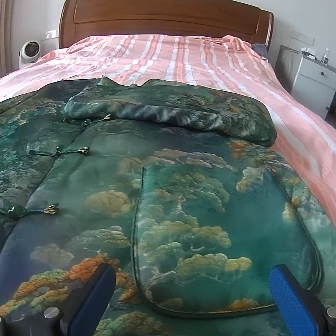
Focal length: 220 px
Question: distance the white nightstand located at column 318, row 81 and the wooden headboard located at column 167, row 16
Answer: Around 138.4 centimetres.

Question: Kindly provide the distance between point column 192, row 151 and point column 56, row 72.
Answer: Just about 88.6 centimetres.

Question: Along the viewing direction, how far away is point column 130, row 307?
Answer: Maybe 12.0 centimetres.

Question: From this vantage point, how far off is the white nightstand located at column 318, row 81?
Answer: The depth is 147.0 centimetres.

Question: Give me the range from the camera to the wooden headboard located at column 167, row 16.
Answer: The camera is 159.8 centimetres from the wooden headboard located at column 167, row 16.

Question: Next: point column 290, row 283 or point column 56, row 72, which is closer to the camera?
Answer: Should be point column 290, row 283.

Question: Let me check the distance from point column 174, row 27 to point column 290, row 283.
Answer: 201.5 centimetres

